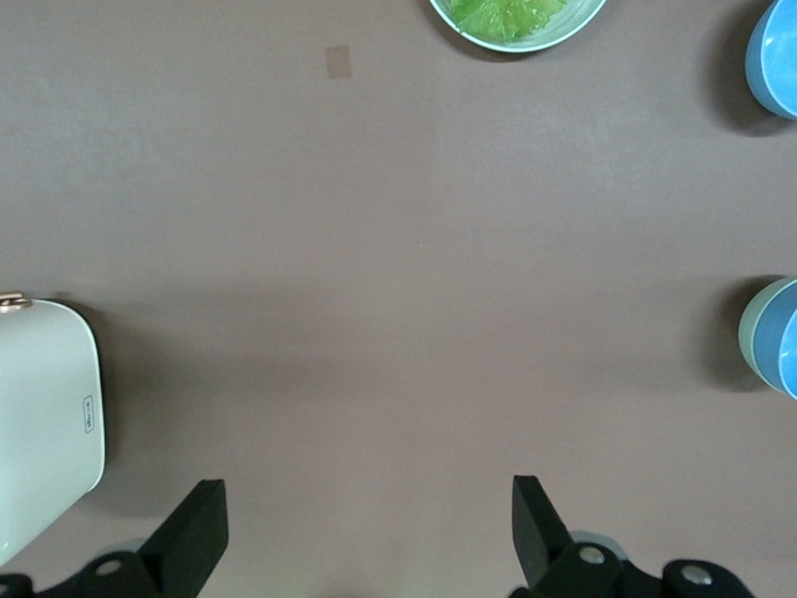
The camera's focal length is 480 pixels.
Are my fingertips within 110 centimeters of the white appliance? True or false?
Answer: True.
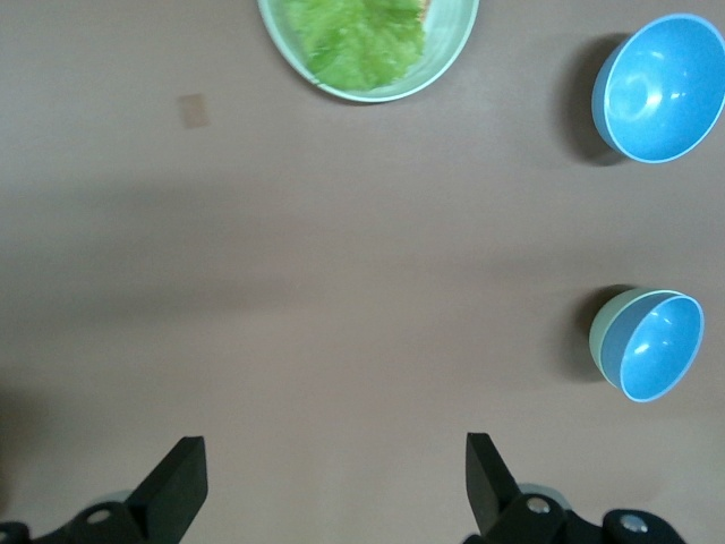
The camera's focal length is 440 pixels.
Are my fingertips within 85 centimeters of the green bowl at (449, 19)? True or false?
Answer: True.
